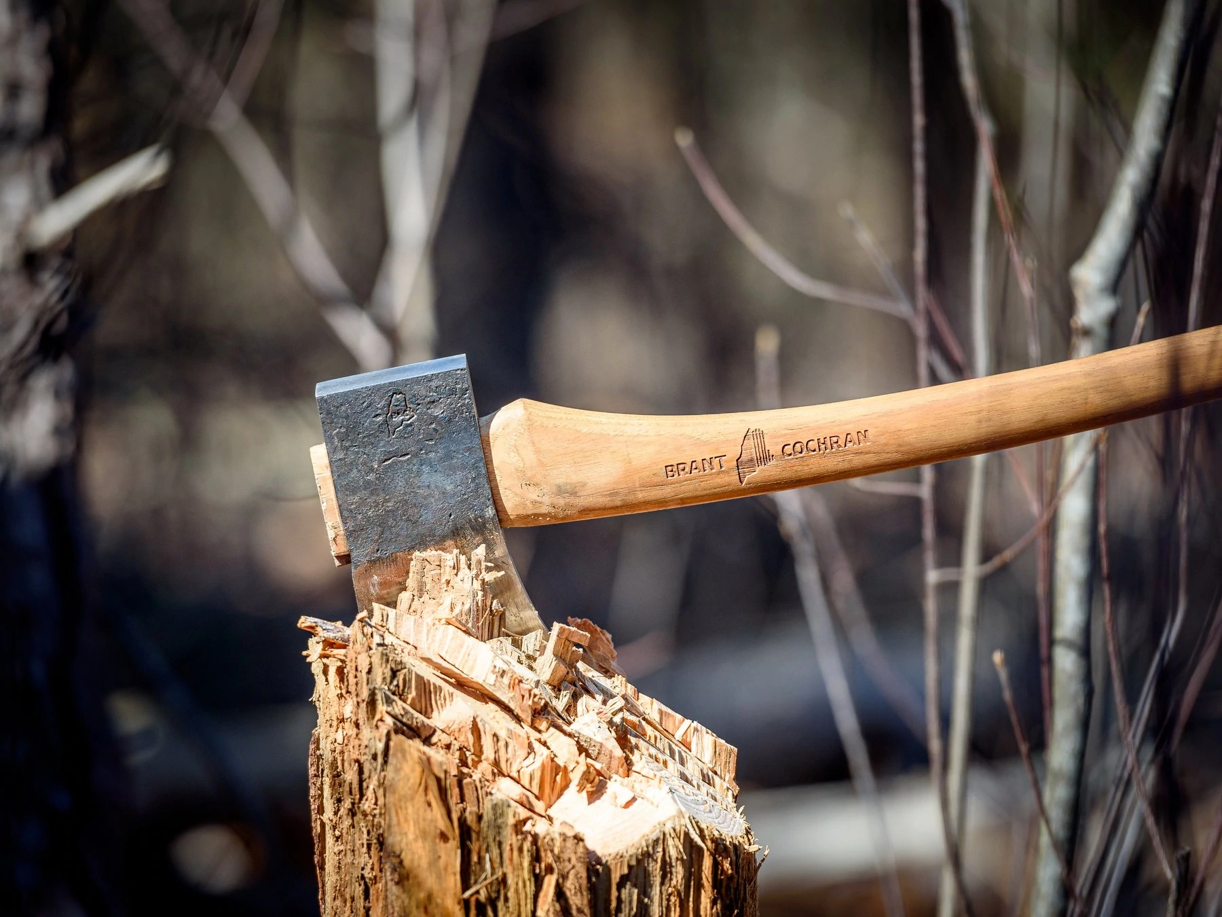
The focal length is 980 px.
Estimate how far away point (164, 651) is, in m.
0.796
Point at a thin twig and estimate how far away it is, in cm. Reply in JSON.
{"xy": [1117, 664], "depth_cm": 62.9}
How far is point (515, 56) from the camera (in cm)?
77.0
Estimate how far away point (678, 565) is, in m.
0.856
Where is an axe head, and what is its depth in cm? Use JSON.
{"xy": [413, 478], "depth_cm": 46.2}
